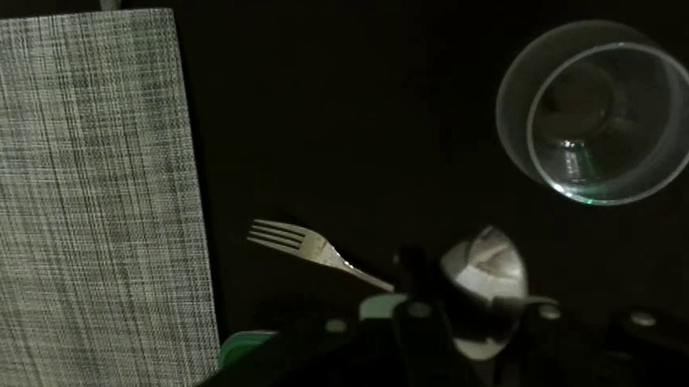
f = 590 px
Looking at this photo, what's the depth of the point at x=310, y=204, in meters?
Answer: About 0.409 meters.
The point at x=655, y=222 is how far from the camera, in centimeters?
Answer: Around 37.0 centimeters.
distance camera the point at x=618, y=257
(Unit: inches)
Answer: Maybe 15.0 inches.
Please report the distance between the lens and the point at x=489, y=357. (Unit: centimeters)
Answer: It's about 13.1 centimeters away.
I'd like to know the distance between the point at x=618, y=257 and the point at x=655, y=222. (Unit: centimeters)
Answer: Best guess: 3.1 centimeters.
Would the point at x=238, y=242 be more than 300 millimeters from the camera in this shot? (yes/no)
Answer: yes
